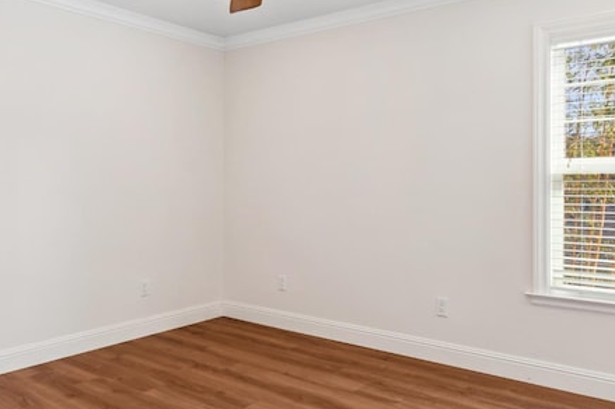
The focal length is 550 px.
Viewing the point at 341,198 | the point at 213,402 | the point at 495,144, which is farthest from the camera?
the point at 341,198

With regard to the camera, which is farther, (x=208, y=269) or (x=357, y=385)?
(x=208, y=269)

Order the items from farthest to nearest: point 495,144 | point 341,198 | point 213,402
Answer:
point 341,198
point 495,144
point 213,402

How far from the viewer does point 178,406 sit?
9.85 ft

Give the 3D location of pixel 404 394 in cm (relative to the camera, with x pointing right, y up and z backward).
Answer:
(56, -111, -329)

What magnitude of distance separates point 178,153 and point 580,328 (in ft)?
10.5

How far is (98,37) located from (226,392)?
268 centimetres

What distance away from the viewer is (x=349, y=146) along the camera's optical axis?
14.1 feet

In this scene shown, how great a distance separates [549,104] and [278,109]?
2.11 meters

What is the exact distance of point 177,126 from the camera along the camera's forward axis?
182 inches

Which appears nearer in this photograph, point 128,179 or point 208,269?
point 128,179

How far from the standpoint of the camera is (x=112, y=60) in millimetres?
4067

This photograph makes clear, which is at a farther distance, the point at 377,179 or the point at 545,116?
the point at 377,179

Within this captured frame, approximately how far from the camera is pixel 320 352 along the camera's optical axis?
4.07 m

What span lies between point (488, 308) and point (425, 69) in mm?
1676

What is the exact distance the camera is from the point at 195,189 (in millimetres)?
4809

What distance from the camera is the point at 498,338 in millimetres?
3677

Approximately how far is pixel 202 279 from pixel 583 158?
311 cm

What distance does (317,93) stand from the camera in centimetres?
446

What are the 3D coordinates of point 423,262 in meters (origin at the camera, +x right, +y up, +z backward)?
(0.81, -0.41, -3.97)

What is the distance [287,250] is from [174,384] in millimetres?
1659

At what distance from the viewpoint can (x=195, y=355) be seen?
390 cm

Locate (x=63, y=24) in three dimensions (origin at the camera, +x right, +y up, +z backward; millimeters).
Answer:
(-1708, 1262, -3730)
